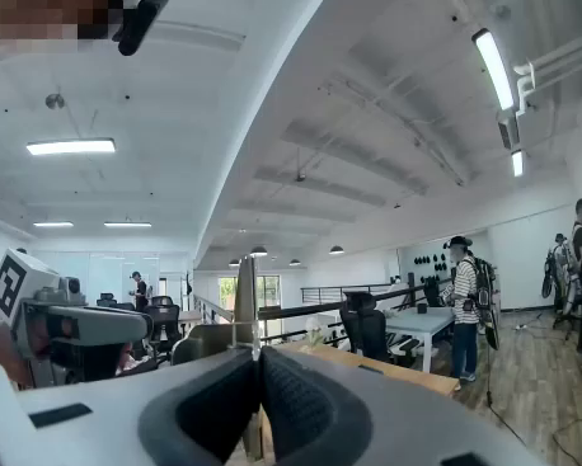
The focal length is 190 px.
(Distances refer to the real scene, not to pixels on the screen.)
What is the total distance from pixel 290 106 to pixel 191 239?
5.201m

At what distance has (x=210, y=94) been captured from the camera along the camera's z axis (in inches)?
82.97

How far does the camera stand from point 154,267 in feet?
14.221

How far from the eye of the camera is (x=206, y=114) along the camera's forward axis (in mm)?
2405

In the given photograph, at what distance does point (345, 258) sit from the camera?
22.900ft

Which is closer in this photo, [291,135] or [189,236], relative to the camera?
[291,135]

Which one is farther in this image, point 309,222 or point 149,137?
point 309,222

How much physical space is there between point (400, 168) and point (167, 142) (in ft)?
15.881

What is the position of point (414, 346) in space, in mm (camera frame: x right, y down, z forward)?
(1084, 911, 1352)

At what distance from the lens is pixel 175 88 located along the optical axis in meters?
1.864

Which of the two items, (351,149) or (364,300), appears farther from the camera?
(351,149)

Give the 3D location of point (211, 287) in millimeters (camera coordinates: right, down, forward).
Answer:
(-2456, 1687, 5461)

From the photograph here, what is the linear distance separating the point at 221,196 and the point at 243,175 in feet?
1.378

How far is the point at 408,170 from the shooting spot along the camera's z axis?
4360 mm

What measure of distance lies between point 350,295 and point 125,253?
551.9 cm

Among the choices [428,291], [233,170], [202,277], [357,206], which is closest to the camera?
[233,170]

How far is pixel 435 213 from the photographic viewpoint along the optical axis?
515.2 cm

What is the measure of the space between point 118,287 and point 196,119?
443.9cm

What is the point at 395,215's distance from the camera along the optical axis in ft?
20.031

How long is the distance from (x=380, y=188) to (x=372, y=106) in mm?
3405

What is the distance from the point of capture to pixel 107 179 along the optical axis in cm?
298.3

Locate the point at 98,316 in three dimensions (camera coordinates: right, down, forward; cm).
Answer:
(-16.8, 7.1, 10.8)

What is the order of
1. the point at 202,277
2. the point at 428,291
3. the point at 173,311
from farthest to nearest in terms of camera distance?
the point at 202,277, the point at 428,291, the point at 173,311
